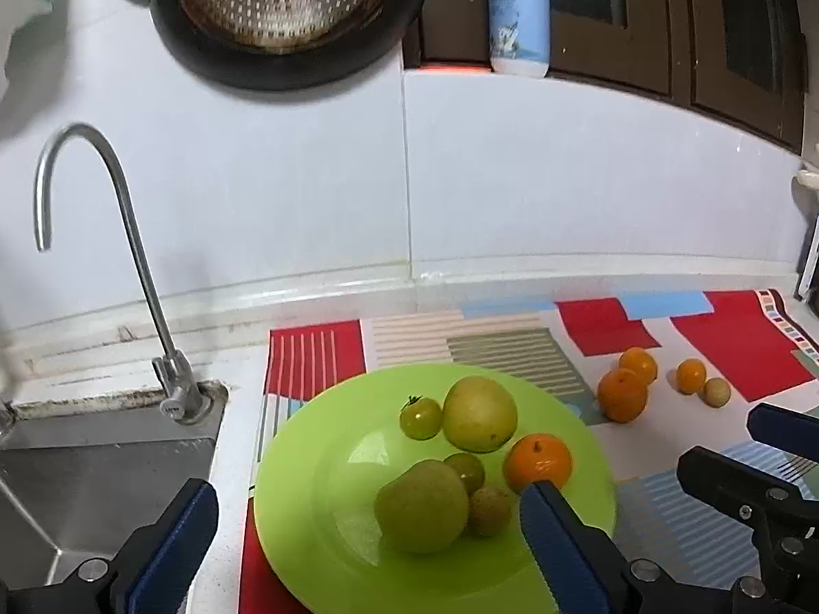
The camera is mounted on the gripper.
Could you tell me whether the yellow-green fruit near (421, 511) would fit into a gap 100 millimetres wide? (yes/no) Yes.
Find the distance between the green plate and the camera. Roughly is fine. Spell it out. One hundred ninety millimetres.
